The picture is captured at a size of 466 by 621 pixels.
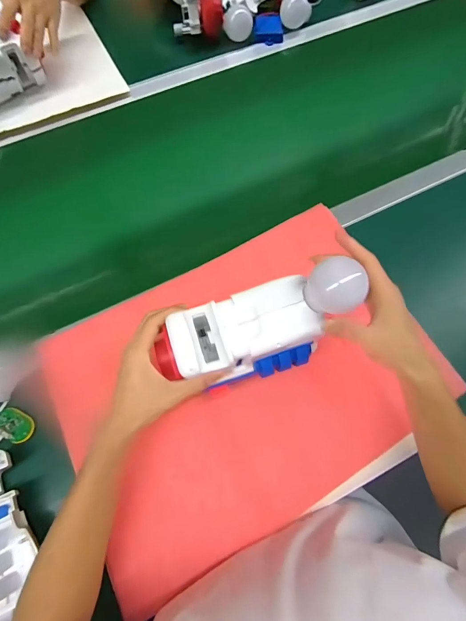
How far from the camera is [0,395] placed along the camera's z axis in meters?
0.454

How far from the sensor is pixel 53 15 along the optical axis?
61.0 cm

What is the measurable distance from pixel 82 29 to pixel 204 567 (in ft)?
3.341

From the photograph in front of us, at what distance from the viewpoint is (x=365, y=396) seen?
432 millimetres

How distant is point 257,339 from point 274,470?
0.217 metres

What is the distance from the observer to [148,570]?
395 mm

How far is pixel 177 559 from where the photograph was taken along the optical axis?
0.405 m

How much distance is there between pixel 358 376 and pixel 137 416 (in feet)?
0.949

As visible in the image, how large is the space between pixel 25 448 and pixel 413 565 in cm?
48.4

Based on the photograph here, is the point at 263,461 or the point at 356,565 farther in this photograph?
the point at 263,461

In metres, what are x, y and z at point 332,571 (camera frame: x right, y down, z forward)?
(0.086, 0.225, 0.278)

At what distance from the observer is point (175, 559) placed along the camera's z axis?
40.5cm

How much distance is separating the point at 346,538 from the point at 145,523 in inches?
9.71

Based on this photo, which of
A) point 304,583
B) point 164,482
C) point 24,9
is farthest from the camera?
point 24,9

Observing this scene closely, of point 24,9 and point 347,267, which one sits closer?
point 347,267

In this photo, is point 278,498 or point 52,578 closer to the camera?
point 52,578

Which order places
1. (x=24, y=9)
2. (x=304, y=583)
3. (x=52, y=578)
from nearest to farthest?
(x=304, y=583), (x=52, y=578), (x=24, y=9)

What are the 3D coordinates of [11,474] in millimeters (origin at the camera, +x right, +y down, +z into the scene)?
(-299, 221, 436)

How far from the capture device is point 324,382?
1.508 feet

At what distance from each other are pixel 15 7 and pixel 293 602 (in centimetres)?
94.1

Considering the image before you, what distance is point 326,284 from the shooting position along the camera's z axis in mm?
324

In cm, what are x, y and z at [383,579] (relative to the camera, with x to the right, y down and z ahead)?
(12.4, 22.1, 26.6)

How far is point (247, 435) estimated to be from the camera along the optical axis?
462 mm
